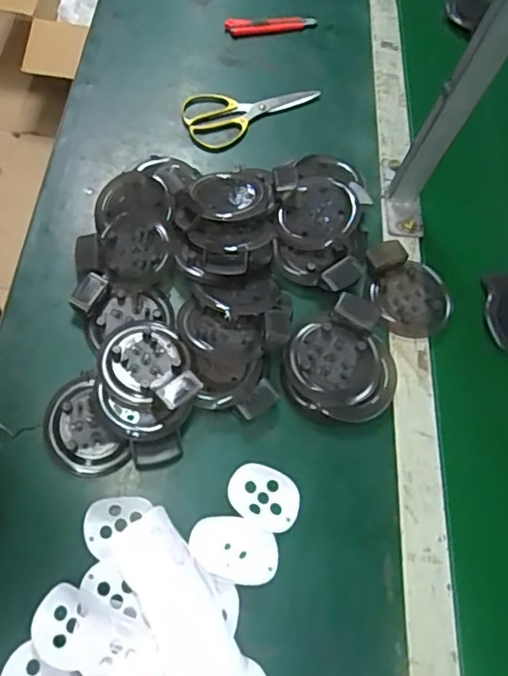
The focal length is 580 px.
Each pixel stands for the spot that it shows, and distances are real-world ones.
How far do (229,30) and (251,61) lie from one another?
65 mm

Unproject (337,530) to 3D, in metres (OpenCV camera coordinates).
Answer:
(0.068, 0.163, 0.544)

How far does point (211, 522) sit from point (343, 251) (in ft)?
0.973

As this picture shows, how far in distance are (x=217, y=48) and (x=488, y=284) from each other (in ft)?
1.504

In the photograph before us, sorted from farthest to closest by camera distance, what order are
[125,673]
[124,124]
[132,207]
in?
[124,124]
[132,207]
[125,673]

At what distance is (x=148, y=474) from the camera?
53.6 centimetres

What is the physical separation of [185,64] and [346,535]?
597 mm

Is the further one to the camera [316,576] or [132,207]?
[132,207]

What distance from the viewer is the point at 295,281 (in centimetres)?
62.7

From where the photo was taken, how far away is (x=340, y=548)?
54.0 centimetres

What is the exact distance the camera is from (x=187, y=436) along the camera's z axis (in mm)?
542

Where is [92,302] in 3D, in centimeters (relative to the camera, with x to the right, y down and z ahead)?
(-16.6, -3.7, 57.0)

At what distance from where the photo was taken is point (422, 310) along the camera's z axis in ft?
2.101

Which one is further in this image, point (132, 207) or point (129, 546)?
point (132, 207)

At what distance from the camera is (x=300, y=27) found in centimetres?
78.6

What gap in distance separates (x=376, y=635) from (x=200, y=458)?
195 mm

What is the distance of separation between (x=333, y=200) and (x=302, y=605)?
0.387 m

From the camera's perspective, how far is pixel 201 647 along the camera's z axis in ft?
1.556

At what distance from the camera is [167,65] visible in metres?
0.731

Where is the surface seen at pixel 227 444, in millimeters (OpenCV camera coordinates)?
(-28, 95, 550)

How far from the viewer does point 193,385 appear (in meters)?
0.520

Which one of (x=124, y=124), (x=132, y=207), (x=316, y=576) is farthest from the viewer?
(x=124, y=124)

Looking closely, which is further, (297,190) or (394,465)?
(297,190)
